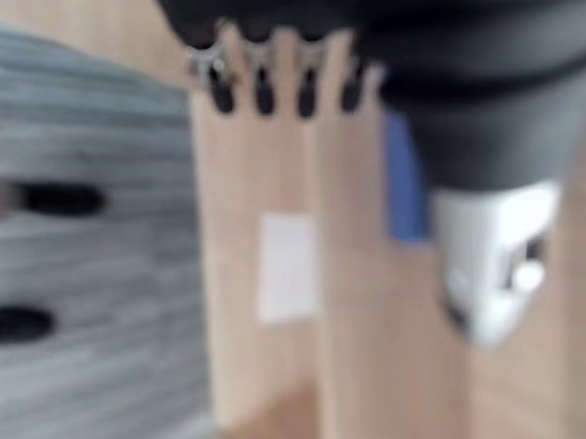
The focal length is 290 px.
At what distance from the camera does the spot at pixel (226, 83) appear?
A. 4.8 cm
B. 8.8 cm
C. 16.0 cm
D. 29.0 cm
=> C
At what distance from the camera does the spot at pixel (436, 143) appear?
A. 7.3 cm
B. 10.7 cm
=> B
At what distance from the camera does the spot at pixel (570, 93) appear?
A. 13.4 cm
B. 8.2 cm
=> B
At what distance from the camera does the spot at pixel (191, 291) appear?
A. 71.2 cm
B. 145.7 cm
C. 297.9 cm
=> A
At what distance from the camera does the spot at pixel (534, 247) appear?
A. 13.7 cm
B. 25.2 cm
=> A
